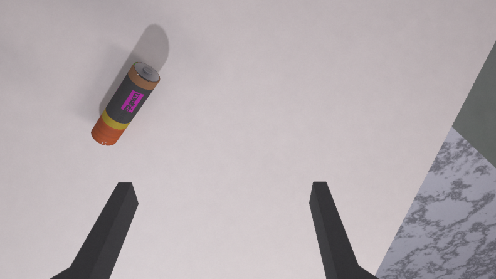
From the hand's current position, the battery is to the left.
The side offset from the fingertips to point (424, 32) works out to 9.7 centimetres right.
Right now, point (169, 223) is 11.7 centimetres from the gripper tips.
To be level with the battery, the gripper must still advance 3.9 centimetres.
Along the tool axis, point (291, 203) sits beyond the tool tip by 5.5 centimetres.
